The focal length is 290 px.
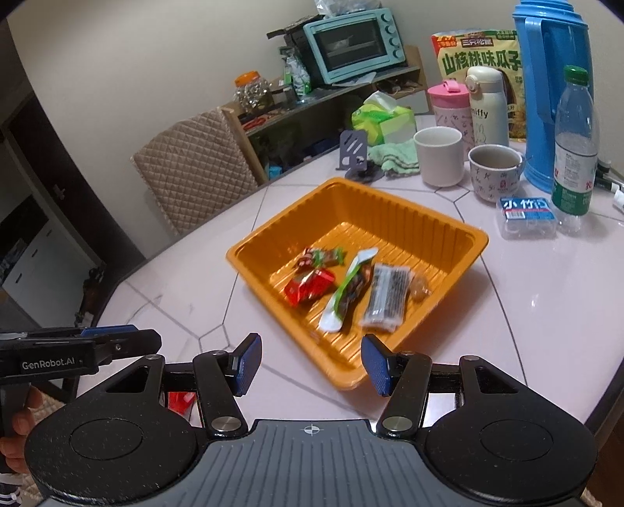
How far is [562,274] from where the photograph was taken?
26.2 cm

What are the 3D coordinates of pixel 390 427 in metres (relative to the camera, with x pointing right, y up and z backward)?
(0.017, -0.035, -0.056)

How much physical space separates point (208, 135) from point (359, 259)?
1.003m

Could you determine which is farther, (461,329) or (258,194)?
(258,194)

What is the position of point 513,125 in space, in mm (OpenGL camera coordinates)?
(429, 306, -456)

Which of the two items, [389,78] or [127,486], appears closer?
[127,486]

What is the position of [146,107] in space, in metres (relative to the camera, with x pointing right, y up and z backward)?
(-0.770, 0.750, -1.043)

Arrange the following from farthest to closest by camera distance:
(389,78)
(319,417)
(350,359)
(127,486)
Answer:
(389,78), (350,359), (319,417), (127,486)

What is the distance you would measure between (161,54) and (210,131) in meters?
0.511

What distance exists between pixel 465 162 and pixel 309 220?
32.6cm

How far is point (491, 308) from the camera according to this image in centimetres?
28.0

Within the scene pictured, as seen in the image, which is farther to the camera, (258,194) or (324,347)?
(258,194)

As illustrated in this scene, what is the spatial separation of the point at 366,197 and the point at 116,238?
306.7cm

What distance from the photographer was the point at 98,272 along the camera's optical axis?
2.515 m

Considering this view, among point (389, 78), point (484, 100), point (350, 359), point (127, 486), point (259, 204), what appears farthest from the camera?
point (389, 78)

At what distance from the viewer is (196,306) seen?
1.510 feet

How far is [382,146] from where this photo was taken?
560 mm

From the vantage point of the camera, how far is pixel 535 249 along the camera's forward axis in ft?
0.990

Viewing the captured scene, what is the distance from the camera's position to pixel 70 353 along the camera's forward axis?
0.119 metres

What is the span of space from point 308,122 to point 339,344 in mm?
1366

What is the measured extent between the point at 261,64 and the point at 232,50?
163mm

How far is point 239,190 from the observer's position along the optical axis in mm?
1215

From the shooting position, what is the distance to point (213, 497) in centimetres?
3.5
